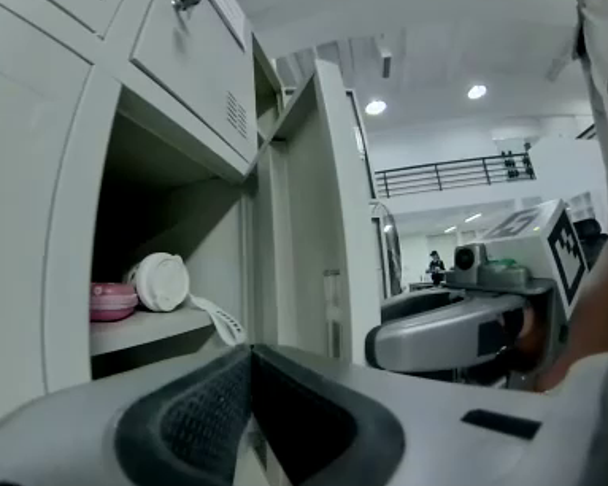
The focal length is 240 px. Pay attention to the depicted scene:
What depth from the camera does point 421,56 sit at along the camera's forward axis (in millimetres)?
4023

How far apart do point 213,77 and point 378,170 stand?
6.830 meters

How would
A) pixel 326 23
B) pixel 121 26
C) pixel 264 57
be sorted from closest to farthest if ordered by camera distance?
1. pixel 121 26
2. pixel 264 57
3. pixel 326 23

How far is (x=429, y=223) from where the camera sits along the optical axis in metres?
6.466

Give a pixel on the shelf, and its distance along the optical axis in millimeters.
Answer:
[157,329], 227 millimeters

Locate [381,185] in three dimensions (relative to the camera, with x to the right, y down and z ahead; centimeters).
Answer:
(217.6, -156.5, 657.6)

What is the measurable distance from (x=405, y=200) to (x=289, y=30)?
5.903 metres

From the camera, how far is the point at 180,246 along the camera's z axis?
407 mm

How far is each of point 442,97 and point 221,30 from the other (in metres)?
6.872

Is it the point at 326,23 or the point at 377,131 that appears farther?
the point at 377,131

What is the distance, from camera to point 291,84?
4245mm

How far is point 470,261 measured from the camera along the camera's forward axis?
0.185m

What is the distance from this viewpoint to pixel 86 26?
0.092m

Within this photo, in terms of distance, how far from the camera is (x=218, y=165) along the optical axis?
0.310 meters

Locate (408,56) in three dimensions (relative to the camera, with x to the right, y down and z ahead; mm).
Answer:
(2299, -3654, 4040)

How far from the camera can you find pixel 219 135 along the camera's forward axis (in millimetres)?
292

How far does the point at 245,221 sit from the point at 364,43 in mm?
5185

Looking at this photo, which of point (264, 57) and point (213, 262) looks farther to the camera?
point (264, 57)
